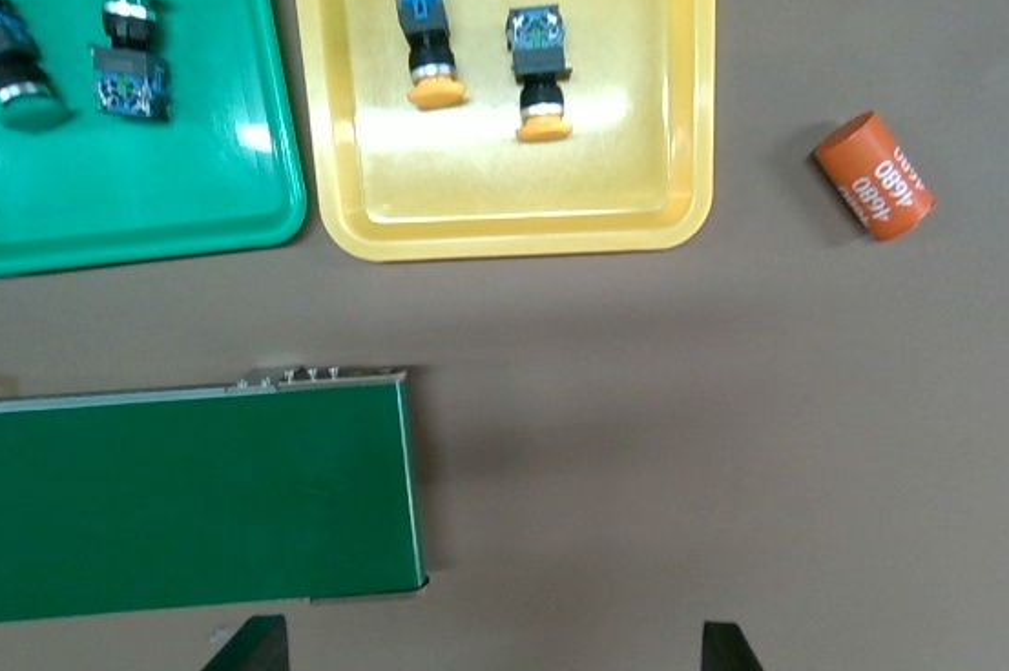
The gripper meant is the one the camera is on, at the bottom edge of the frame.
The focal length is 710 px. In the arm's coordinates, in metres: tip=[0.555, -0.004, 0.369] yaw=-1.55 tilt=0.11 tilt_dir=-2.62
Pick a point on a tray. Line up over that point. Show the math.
Tray: at (416, 186)
Going straight down, the gripper lands at: (503, 359)
Error right in the image ≈ -0.058 m
Error up in the image ≈ 0.125 m
Image right, in the arm's axes = (cos(yaw), sin(yaw)) = (cos(-1.55), sin(-1.55)) = (0.021, -1.000)
Image up, in the arm's axes = (-sin(yaw), cos(yaw)) = (1.000, 0.021)
Move = error right × image right + error up × image up = -0.058 × (0.021, -1.000) + 0.125 × (1.000, 0.021) = (0.124, 0.061) m
New position = tip + move = (0.555, -0.004) + (0.124, 0.061) = (0.679, 0.057) m
Length of the move = √(0.124² + 0.061²) = 0.138 m
Lined up to begin with (within 0.02 m)? 0.138 ≥ 0.02, so no
